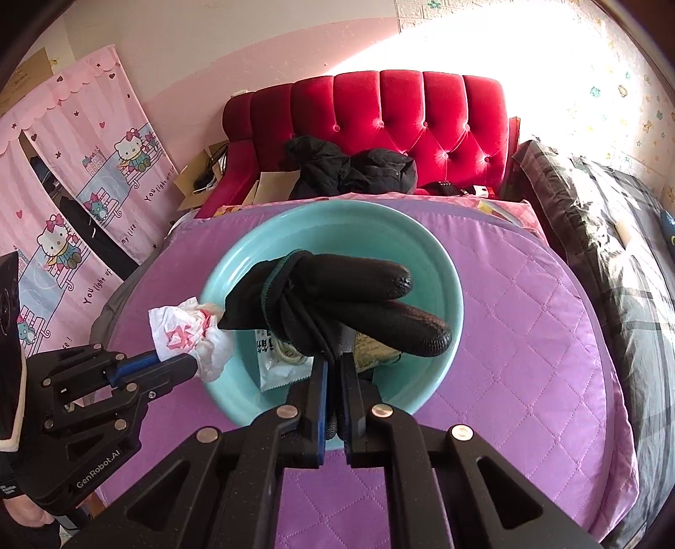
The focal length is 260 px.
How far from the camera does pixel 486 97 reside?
660 millimetres

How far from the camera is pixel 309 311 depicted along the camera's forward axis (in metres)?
0.13

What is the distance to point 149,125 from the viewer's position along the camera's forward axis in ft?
3.23

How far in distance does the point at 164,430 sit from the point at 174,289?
24.7 cm

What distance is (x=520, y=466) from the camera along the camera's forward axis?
0.560 feet

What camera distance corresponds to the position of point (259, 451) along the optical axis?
0.06 metres

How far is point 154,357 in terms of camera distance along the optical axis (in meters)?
0.13

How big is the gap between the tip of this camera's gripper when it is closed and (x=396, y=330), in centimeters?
4.0

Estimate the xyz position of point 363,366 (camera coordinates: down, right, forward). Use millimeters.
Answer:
(69, 29, 237)

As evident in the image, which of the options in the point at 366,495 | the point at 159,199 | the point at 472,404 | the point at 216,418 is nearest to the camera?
the point at 366,495

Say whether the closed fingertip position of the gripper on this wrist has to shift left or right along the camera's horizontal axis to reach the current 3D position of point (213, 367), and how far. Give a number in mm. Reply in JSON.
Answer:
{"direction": "left", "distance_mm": 84}

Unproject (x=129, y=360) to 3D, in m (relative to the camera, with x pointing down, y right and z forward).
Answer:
(0.042, -0.127, 0.122)

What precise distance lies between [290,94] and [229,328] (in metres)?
1.10

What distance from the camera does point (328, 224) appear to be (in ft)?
1.04

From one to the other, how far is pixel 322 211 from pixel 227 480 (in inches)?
11.70

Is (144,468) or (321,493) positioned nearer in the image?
(321,493)

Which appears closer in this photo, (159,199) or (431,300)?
(431,300)

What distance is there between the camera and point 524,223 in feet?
1.20

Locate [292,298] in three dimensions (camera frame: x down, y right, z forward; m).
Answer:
(0.003, -0.022, 0.141)

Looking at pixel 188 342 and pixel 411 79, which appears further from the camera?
pixel 411 79

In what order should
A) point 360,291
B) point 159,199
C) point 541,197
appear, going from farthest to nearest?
1. point 159,199
2. point 541,197
3. point 360,291

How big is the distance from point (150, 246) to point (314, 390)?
1.49m

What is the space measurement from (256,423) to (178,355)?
100mm

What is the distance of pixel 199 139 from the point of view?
114.6 centimetres

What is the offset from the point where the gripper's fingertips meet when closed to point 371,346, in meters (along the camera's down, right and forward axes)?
(0.015, 0.036, 0.114)

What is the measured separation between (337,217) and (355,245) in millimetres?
42

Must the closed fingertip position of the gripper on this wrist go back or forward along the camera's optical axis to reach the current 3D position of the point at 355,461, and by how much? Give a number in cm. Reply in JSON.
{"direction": "back", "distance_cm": 6.2}
